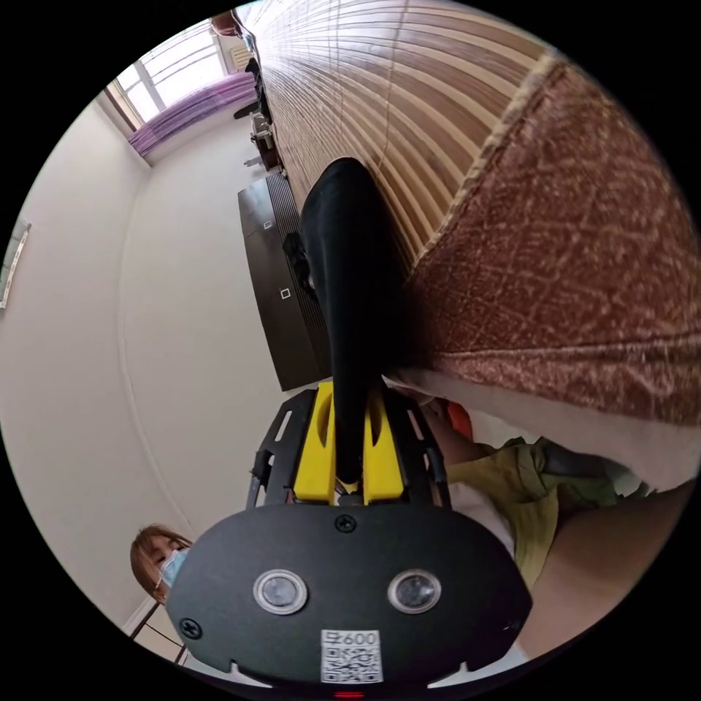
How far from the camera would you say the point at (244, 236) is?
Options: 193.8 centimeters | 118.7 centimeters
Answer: 193.8 centimeters
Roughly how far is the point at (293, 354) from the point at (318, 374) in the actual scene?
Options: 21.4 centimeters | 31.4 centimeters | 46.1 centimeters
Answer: 31.4 centimeters
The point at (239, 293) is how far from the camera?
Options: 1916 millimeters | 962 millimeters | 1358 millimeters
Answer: 1916 millimeters
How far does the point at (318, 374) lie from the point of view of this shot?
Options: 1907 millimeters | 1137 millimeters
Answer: 1907 millimeters
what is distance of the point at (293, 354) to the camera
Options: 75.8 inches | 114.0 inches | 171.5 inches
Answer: 75.8 inches
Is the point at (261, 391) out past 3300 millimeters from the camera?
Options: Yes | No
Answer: No
